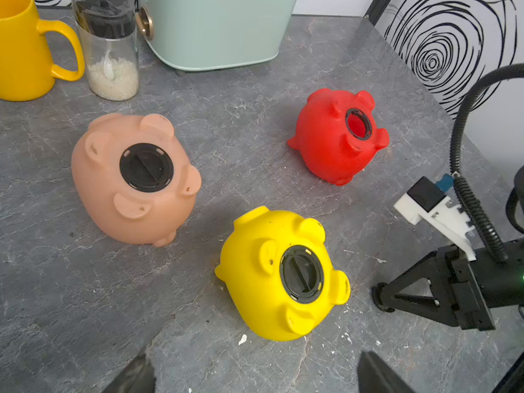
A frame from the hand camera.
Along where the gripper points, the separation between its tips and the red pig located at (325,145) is 29.2 centimetres.
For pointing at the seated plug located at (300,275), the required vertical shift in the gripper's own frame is down.
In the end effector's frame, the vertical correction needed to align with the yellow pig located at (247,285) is 7.6 centimetres down.
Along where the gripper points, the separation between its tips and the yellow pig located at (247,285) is 12.1 centimetres.
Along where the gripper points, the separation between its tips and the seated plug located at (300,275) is 13.1 centimetres.
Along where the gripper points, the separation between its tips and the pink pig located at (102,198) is 14.6 centimetres.
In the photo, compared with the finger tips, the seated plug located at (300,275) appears higher.
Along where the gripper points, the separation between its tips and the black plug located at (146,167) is 17.1 centimetres.
